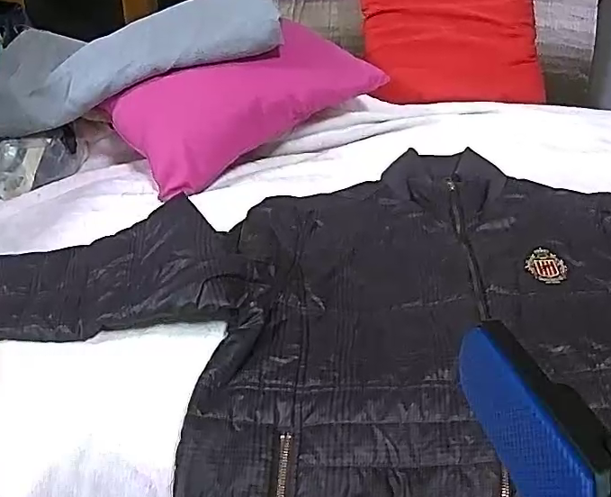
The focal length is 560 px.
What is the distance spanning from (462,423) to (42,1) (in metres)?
1.236

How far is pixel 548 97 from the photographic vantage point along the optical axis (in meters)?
1.264

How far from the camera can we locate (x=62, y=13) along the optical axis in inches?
43.95

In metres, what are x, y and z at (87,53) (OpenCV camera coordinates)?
(-0.356, -0.318, 0.818)

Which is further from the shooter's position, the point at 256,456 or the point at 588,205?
the point at 588,205

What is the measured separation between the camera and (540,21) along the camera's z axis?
115.8cm

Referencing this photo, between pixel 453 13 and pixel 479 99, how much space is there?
21.4cm

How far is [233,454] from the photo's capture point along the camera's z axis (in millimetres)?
404

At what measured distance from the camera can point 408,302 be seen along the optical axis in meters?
0.534

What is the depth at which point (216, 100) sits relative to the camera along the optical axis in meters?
0.739

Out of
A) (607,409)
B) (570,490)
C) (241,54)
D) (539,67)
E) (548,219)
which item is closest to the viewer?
(570,490)

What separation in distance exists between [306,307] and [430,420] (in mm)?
172

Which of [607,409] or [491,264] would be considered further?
[491,264]

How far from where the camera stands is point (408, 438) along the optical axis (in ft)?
1.335

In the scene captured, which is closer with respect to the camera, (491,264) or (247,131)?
(491,264)

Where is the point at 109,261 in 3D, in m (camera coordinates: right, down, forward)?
(-0.214, 0.018, 0.580)

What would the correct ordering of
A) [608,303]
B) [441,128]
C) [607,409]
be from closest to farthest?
[607,409]
[608,303]
[441,128]

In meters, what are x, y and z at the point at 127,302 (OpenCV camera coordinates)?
(-0.167, 0.055, 0.505)

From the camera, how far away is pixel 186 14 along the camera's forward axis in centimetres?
82.8

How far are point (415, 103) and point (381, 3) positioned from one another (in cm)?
26.8

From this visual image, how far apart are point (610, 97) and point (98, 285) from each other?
1.328m

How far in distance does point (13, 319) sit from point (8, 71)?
20.84 inches

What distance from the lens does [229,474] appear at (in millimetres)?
394
